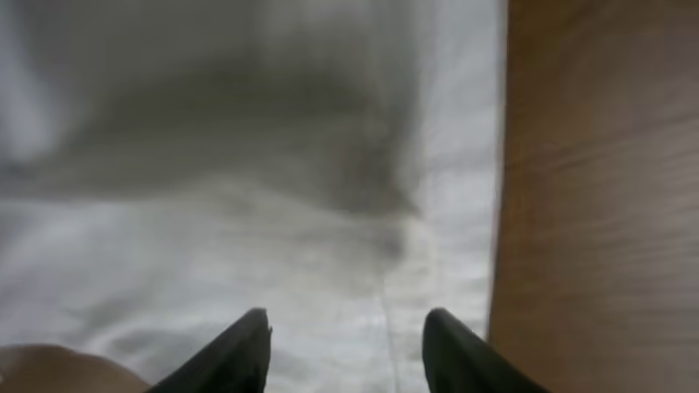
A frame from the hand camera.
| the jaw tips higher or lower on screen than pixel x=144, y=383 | Higher |
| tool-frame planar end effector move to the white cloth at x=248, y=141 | Left by 3.3 centimeters, up by 3.8 centimeters |
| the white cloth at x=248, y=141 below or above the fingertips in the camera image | Above |
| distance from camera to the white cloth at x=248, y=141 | 11.8 centimeters |
